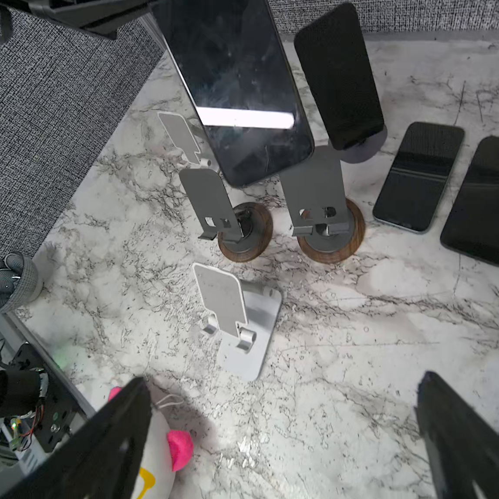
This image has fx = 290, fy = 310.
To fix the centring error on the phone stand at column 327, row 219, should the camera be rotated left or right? Right.
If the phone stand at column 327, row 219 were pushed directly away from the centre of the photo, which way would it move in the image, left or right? Right.
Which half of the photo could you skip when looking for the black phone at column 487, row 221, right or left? Left.
